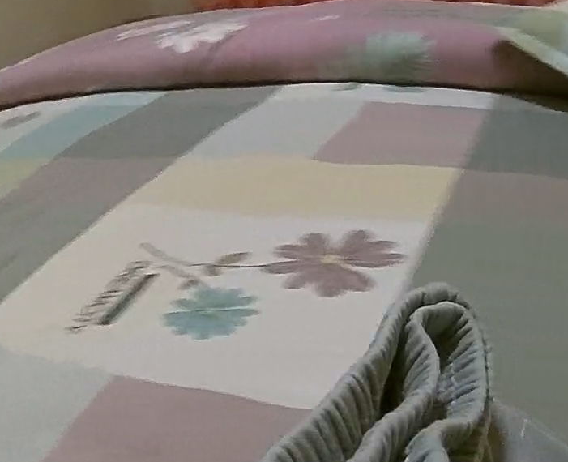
how far away is the spot at 510,183 from the camera in this shot
Use a full sentence. Along the camera's viewing axis, the spot at 510,183 is 57.9 centimeters out.
The spot at 179,88 or the spot at 10,60, which one's closer? Use a full sentence. Of the spot at 179,88 and the spot at 10,60, the one nearer the lens is the spot at 179,88.
At what distance from the camera does the spot at 83,310 appear? Use a full sentence. Relative to the camera, the spot at 83,310 sits at a depth of 47.7 centimeters.
What is the distance between the camera and the spot at 7,102? Use a full sentence. The spot at 7,102 is at a depth of 130.2 centimeters.
Where along the depth axis is the spot at 21,287, counting from the camera? Use a full sentence. From where the picture was taken, the spot at 21,287 is about 53.0 centimeters away.
i need the depth for the spot at 439,203
Use a full sentence. Looking through the camera, the spot at 439,203 is about 55.7 centimeters away.
